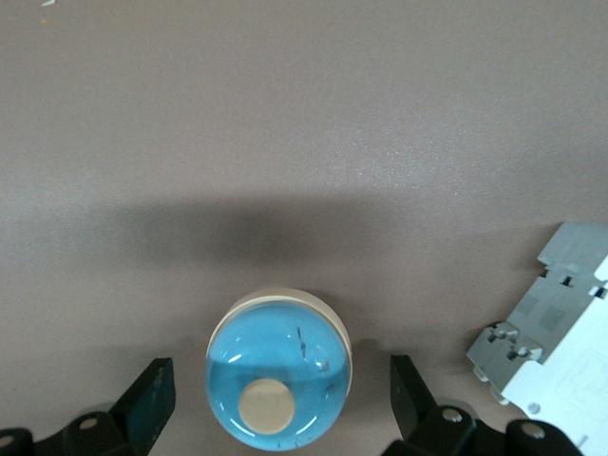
i need the depth for the surface at column 16, row 362

175 millimeters.

Which has the larger distance to the camera, the surface at column 395, row 301 or the surface at column 277, row 403?

The surface at column 395, row 301.

What's the length of the vector from the surface at column 366, row 244 to the surface at column 277, row 403?

73 millimeters.

In this picture, how far from the camera is the surface at column 362, row 43?

154 millimeters.

Please compute the straight-line distance between the surface at column 395, row 301 and the surface at column 16, row 362.

182 millimeters.

From where this photo was taken, how far away is the surface at column 359, row 76?

155 millimeters.

Is the gap between the camera and the surface at column 366, row 244 smaller than 89 millimeters? Reply YES or NO.

NO.

